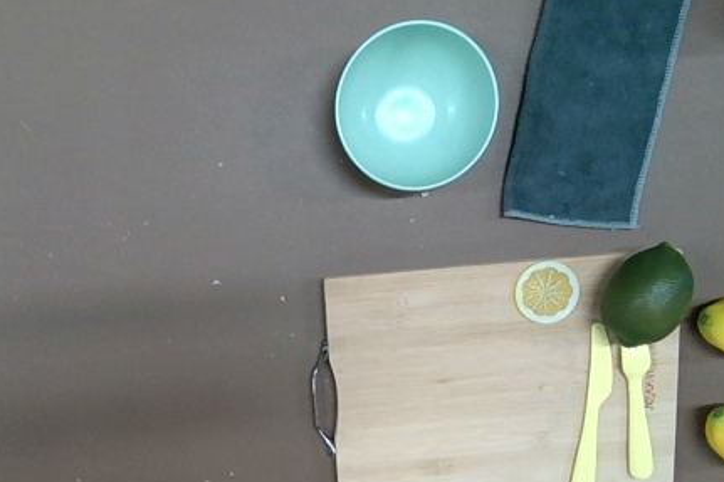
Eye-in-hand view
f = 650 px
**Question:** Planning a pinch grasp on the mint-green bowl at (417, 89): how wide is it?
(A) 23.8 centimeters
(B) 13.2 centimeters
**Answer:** B

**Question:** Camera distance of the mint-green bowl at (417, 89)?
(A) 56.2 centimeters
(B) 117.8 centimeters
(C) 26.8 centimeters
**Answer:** A

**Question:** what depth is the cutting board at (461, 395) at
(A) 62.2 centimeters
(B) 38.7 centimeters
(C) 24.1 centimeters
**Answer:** A

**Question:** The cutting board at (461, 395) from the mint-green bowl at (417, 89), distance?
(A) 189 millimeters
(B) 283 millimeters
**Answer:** B

